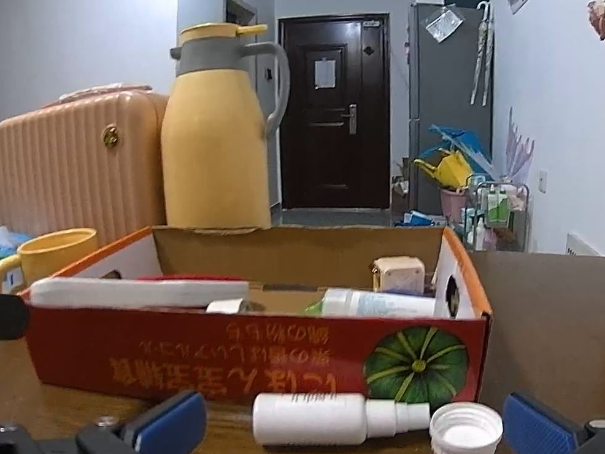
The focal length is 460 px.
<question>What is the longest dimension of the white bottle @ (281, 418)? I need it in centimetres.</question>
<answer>Around 9.6cm</answer>
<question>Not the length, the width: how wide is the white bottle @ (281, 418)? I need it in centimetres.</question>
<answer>Around 2.8cm</answer>
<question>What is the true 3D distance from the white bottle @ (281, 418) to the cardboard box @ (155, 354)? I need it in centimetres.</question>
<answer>Around 9.3cm</answer>
